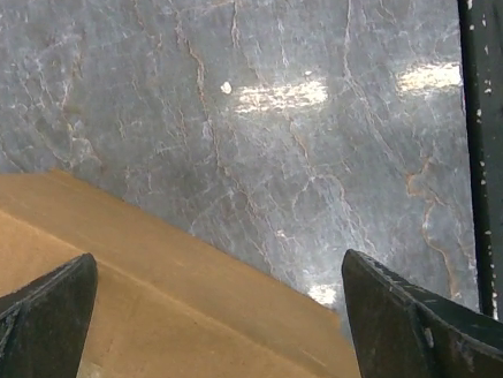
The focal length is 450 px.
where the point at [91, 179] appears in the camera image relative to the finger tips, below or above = above
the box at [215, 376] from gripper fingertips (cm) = 3.9
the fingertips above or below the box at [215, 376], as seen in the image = above
